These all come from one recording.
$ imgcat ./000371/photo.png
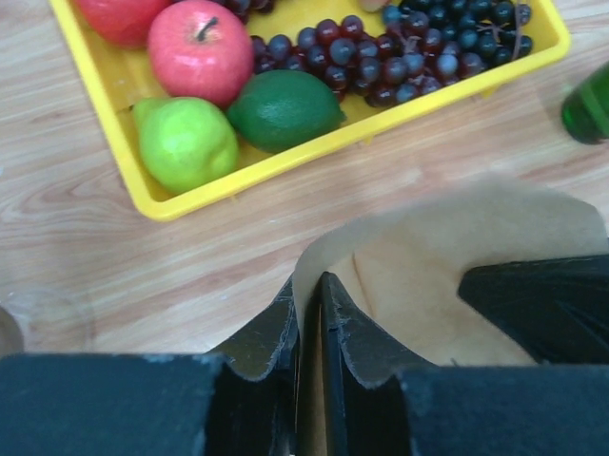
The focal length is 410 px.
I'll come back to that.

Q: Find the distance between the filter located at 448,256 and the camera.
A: 156 mm
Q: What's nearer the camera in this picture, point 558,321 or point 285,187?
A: point 558,321
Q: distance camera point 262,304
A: 338 mm
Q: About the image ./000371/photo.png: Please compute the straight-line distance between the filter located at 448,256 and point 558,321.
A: 43 mm
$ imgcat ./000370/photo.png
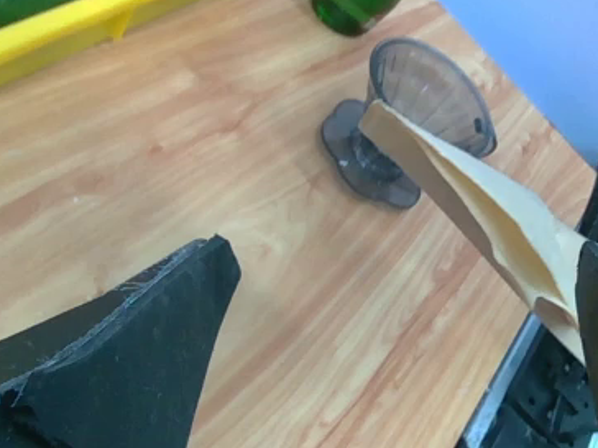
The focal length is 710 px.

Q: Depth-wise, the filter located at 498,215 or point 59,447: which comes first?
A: point 59,447
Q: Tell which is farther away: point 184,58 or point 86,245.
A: point 184,58
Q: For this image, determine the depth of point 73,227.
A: 395 mm
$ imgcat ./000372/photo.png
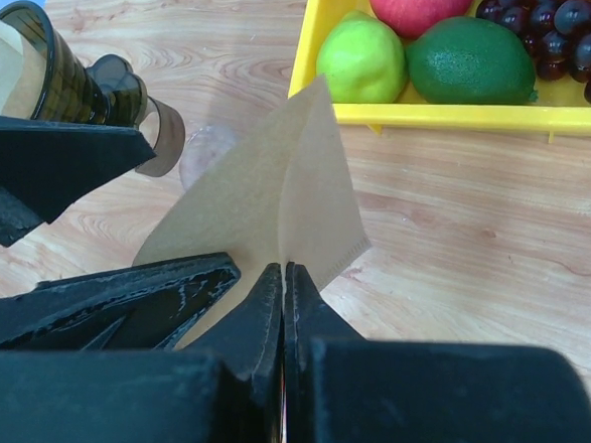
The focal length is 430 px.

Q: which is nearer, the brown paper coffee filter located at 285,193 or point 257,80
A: the brown paper coffee filter located at 285,193
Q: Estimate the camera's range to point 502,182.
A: 321 mm
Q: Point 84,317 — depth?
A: 104 mm
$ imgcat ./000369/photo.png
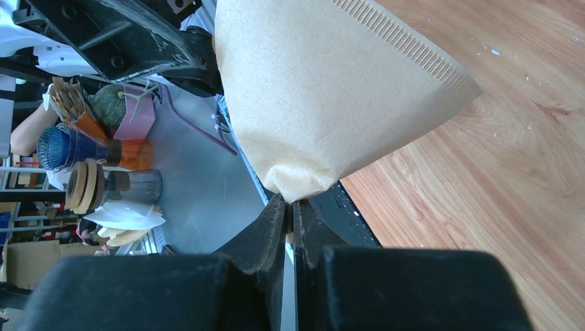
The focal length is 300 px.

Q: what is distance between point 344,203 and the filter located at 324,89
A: 280 mm
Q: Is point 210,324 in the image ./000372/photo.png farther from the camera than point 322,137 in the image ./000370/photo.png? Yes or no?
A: no
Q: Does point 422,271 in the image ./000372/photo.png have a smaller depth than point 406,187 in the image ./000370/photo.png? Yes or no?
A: yes
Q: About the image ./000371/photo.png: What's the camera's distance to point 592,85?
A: 351 mm
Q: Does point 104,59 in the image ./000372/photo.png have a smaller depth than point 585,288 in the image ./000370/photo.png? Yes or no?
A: no
